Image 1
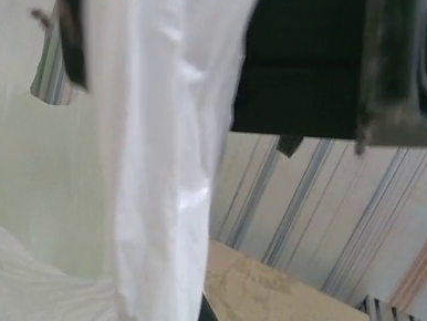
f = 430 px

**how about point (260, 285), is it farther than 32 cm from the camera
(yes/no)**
yes

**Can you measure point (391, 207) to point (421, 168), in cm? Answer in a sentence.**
My estimate is 8.0 cm.

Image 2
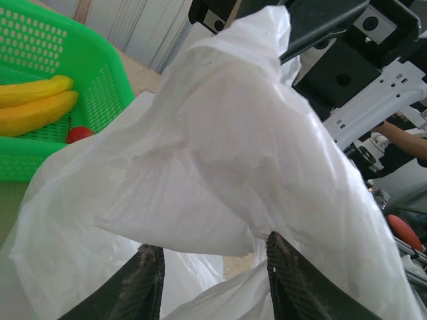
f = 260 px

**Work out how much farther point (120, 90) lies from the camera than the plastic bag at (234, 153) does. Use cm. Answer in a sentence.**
Point (120, 90) is 27.7 cm farther back.

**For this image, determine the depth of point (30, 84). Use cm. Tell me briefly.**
Somewhere near 33.7 cm.

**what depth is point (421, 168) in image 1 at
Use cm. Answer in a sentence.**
The camera is 73.7 cm from point (421, 168) in image 1.

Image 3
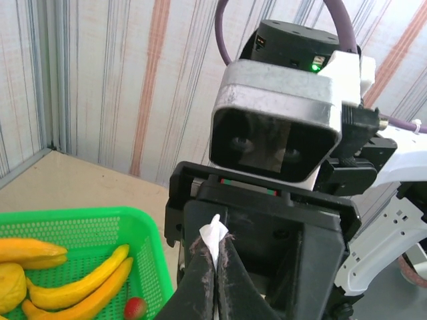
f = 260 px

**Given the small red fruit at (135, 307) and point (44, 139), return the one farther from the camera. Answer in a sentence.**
My answer is point (44, 139).

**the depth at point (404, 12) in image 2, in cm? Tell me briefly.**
Approximately 11.0 cm.

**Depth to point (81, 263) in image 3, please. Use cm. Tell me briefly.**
Roughly 50.9 cm.

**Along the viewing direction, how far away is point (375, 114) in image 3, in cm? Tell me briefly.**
Depth: 9.2 cm.

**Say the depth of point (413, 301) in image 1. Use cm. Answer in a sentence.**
The depth is 79.8 cm.

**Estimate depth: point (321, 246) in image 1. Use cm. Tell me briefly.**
About 81.1 cm from the camera.

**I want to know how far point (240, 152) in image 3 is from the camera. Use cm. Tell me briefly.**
Close to 10.1 cm.

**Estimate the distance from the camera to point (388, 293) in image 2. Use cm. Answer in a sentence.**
That's 6.8 cm.

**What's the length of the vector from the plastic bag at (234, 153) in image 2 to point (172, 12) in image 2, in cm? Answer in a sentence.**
I get 65.3 cm.

